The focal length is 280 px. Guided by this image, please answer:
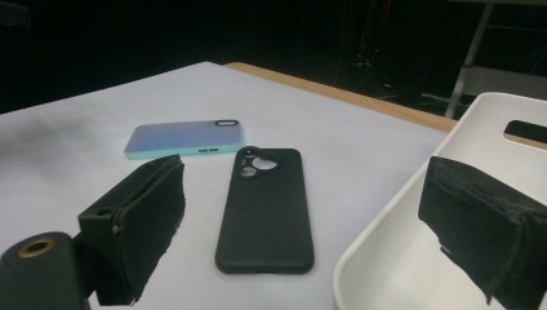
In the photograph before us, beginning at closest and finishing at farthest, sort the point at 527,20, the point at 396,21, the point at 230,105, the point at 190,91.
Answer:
the point at 230,105 → the point at 190,91 → the point at 527,20 → the point at 396,21

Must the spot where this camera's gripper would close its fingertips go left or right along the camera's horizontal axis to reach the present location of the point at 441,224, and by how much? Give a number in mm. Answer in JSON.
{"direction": "right", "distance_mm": 40}

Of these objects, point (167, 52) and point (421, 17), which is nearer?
point (167, 52)

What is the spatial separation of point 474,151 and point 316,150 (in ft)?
0.541

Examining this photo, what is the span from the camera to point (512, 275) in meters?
0.060

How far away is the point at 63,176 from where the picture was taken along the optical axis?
0.318 meters

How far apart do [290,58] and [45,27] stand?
43.52 inches

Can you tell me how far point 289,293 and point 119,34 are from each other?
1.163 m

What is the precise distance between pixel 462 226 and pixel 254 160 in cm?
26.1

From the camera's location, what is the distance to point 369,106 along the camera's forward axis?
51.2 cm

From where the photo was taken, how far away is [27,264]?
0.053 meters

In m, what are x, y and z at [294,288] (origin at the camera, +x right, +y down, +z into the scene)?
(0.016, 0.098, 0.203)

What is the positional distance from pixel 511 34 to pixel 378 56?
0.713 meters

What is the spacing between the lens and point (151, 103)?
0.485 metres

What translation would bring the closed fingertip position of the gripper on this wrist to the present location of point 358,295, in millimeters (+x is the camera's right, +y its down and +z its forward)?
(39, 73, 46)

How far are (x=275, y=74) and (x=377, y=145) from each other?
0.379m

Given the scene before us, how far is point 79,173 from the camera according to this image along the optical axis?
322 millimetres

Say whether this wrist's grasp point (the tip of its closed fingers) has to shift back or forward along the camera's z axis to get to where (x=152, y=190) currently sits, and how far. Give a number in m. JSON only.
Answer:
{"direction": "back", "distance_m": 0.039}

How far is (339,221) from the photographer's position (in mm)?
256

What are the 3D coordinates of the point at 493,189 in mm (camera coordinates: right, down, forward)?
(55, 9, 70)

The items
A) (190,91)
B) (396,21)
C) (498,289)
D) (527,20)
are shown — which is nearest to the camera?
(498,289)

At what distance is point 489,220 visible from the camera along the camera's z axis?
6.5 cm

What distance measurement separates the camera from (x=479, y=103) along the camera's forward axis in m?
0.249

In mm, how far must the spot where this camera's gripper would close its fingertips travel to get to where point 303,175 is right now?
190

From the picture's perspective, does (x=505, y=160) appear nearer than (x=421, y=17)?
Yes

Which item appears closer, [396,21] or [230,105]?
[230,105]

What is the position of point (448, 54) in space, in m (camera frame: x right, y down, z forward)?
(1.167, -0.661, 1.853)
